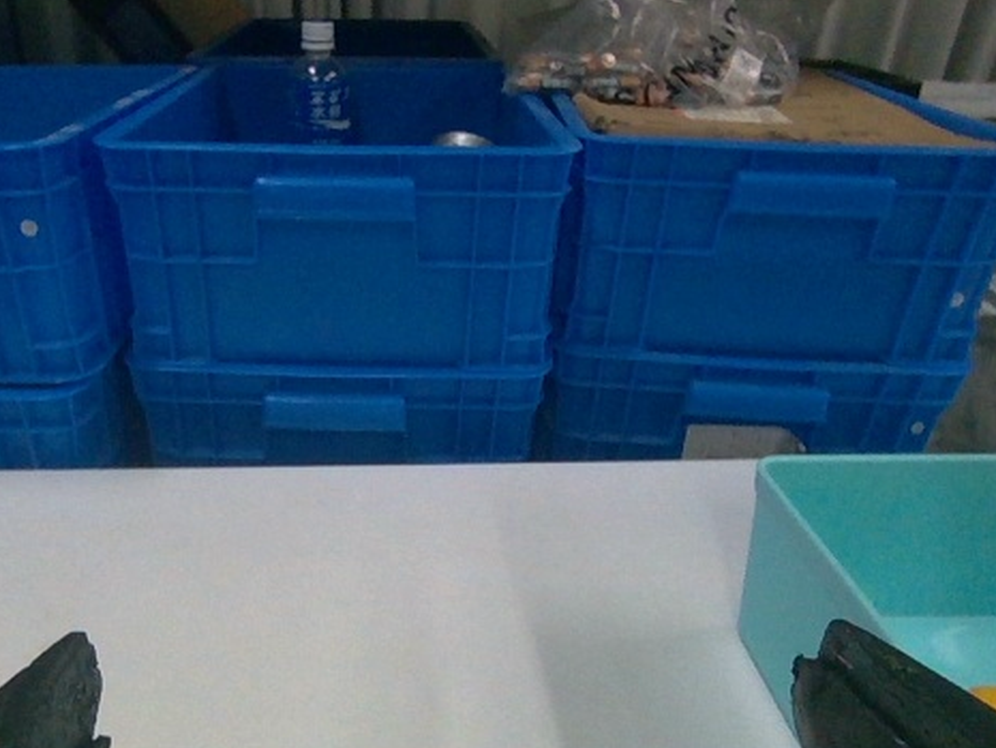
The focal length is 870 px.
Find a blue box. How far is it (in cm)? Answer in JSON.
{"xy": [390, 247], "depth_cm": 58.6}
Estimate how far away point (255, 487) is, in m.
0.59
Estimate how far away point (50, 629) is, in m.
0.47
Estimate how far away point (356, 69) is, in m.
0.91
